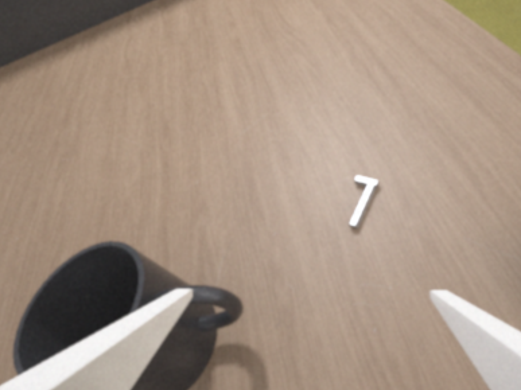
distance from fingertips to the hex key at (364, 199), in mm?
The gap is 129 mm.
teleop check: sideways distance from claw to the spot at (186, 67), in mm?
About 175 mm to the left.
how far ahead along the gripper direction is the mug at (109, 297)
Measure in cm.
Looks like 9.1 cm.
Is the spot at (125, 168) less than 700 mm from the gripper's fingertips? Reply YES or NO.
YES
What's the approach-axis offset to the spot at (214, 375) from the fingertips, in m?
0.077 m.
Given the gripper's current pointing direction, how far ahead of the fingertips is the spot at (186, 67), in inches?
13.4 in along the approach axis.
